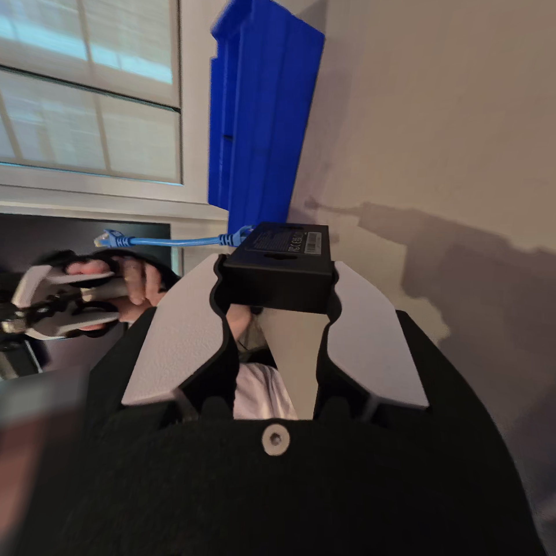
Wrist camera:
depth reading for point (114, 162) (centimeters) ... 238
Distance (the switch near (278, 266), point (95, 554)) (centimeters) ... 9
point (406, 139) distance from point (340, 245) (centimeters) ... 11
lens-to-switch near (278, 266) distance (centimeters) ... 11
